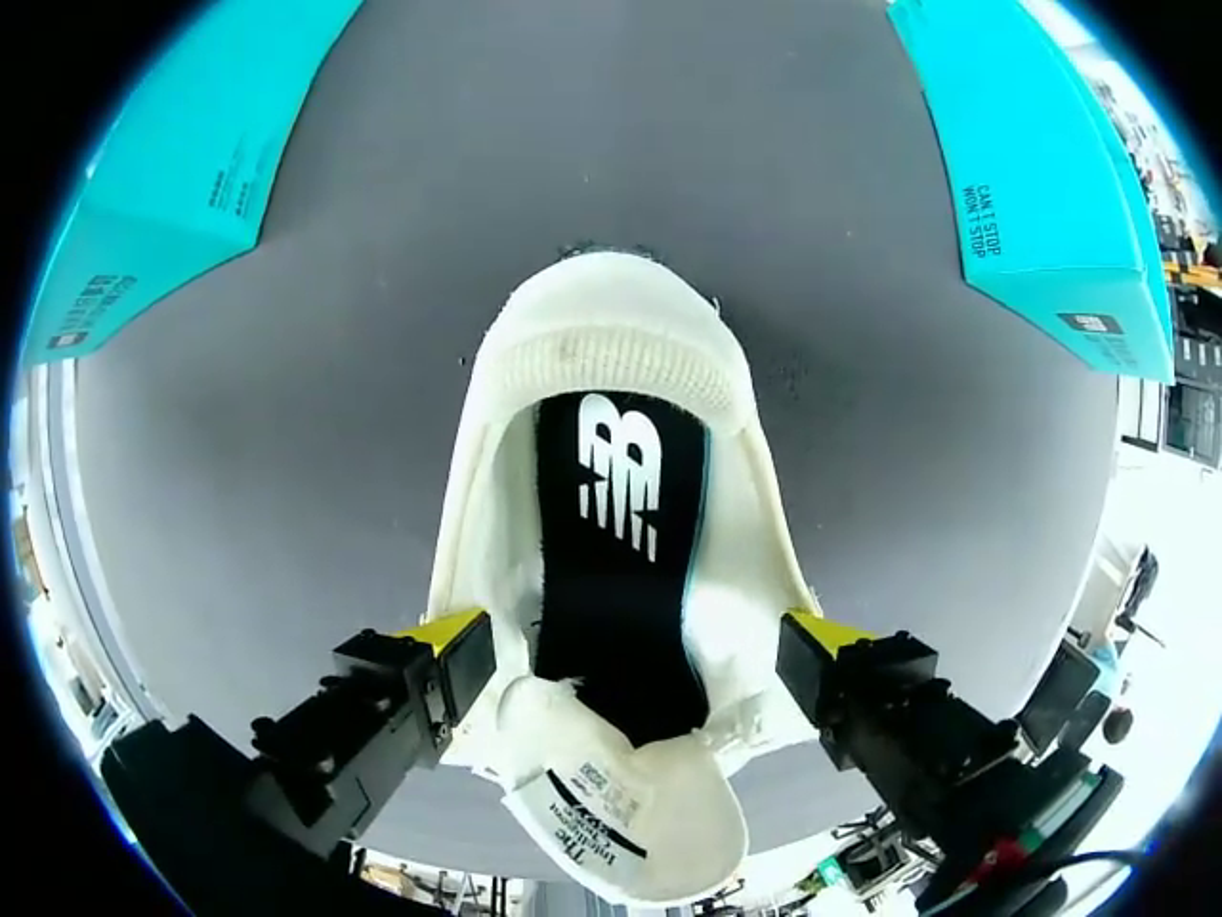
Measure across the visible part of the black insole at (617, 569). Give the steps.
Real size ~ 5.3 cm
Edge pixels: (545, 569), (688, 569)
Size in the image = 688 - 545 = 143 px
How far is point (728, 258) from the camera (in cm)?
15.8
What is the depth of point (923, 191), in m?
0.158
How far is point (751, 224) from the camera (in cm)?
15.5
